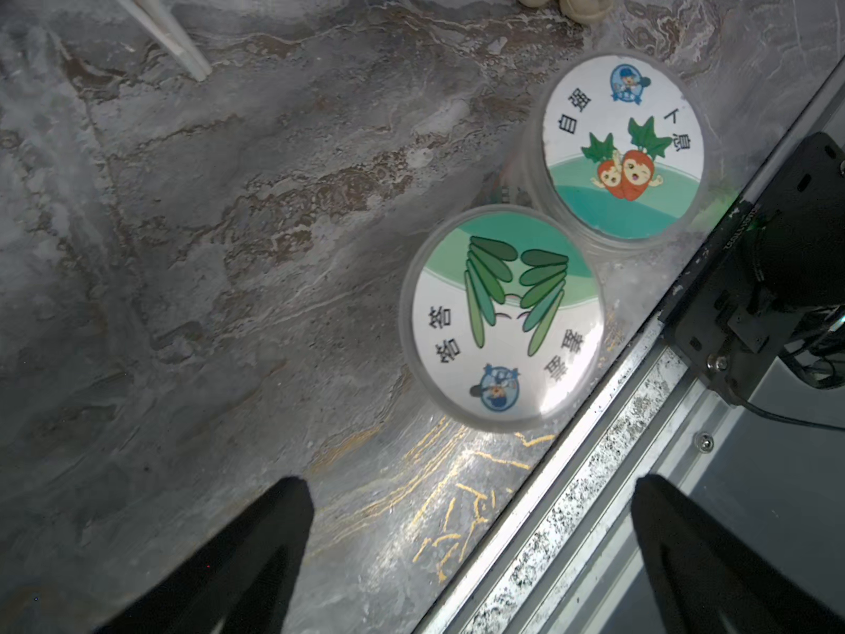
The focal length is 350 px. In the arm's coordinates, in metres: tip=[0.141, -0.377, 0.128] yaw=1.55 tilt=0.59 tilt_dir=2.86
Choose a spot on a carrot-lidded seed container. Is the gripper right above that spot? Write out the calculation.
Carrot-lidded seed container: at (623, 146)
Where the gripper would land: (439, 408)
Gap right in the image ~ 0.070 m
Gap up in the image ~ 0.113 m
Image right, in the arm's axes = (cos(yaw), sin(yaw)) = (cos(1.55), sin(1.55)) = (0.021, 1.000)
Image up, in the arm's axes = (-sin(yaw), cos(yaw)) = (-1.000, 0.021)
Move = gap right * image right + gap up * image up = 0.070 * (0.021, 1.000) + 0.113 * (-1.000, 0.021) = (-0.112, 0.072) m
New position = tip + move = (0.141, -0.377) + (-0.112, 0.072) = (0.029, -0.305) m
Length of the move = sqrt((-0.112)**2 + 0.072**2) = 0.133 m
Lined up (within 0.02 m)? 0.133 >= 0.02, so no
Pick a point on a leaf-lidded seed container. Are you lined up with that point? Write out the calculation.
Leaf-lidded seed container: at (502, 317)
Where the gripper would land: (439, 408)
Gap right in the image ~ 0.017 m
Gap up in the image ~ 0.046 m
Image right, in the arm's axes = (cos(yaw), sin(yaw)) = (cos(1.55), sin(1.55)) = (0.021, 1.000)
Image up, in the arm's axes = (-sin(yaw), cos(yaw)) = (-1.000, 0.021)
Move = gap right * image right + gap up * image up = 0.017 * (0.021, 1.000) + 0.046 * (-1.000, 0.021) = (-0.046, 0.018) m
New position = tip + move = (0.141, -0.377) + (-0.046, 0.018) = (0.095, -0.359) m
Length of the move = sqrt((-0.046)**2 + 0.018**2) = 0.049 m
Lined up (within 0.02 m)? 0.049 >= 0.02, so no
